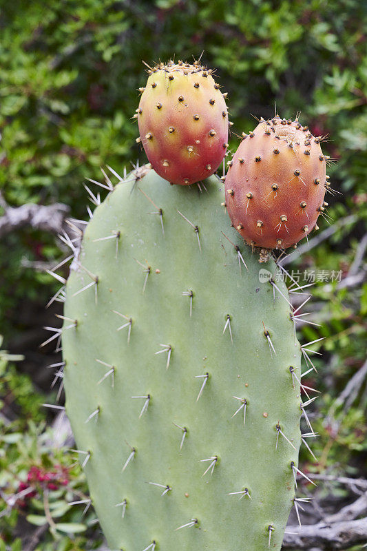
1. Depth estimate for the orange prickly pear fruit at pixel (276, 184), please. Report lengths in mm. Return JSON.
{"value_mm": 438}
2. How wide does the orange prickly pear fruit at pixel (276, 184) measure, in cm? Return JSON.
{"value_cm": 5.5}
